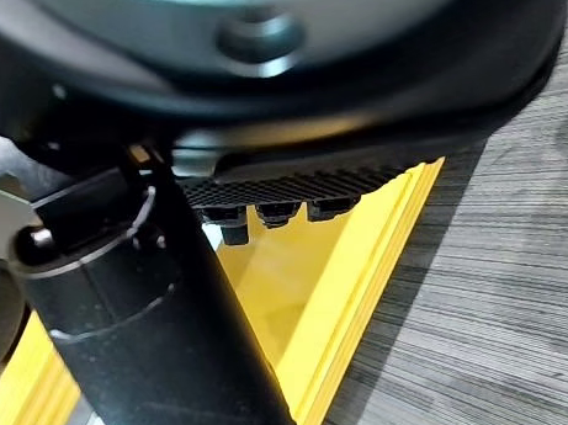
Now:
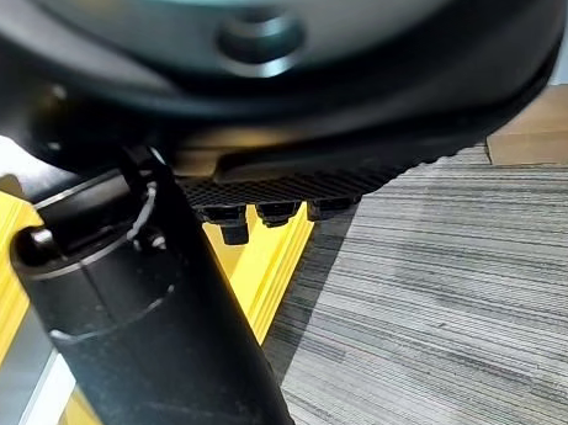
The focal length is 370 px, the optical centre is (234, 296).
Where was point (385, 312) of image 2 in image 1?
[482, 355]
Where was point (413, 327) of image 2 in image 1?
[520, 375]
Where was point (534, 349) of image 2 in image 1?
out of view
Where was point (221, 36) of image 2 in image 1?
on the gripper
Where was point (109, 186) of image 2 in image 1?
moved
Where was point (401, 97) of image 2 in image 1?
on the gripper
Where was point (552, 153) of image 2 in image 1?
out of view
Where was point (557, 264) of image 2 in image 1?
out of view
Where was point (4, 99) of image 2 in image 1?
on the gripper
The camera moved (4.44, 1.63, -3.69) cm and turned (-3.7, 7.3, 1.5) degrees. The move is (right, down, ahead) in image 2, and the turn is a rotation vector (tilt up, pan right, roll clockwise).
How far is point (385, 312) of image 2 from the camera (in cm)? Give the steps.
Match in image 1: (482, 355)
Lens distortion: small
Without the rotation = (482, 355) rotated by (3.7, -7.3, -1.5) degrees = (418, 322)
Disparity in x = 418 - 385 = 33 px
Pixels from centre = 418 - 234 = 184 px
Depth = (focal length * move right - pixels from centre * move ahead) / disparity = (370 * 4.44 - 184 * (-3.69)) / 33 = (1642.8 - (-678.96)) / 33 = 2321.76 / 33 = 70.4 cm
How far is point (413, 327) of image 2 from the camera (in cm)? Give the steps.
Match in image 1: (520, 375)
Lens distortion: small
Without the rotation = (520, 375) rotated by (3.7, -7.3, -1.5) degrees = (450, 339)
Disparity in x = 450 - 413 = 37 px
Pixels from centre = 450 - 234 = 216 px
Depth = (focal length * move right - pixels from centre * move ahead) / disparity = (370 * 4.44 - 216 * (-3.69)) / 37 = (1642.8 - (-797.04)) / 37 = 2439.84 / 37 = 65.9 cm
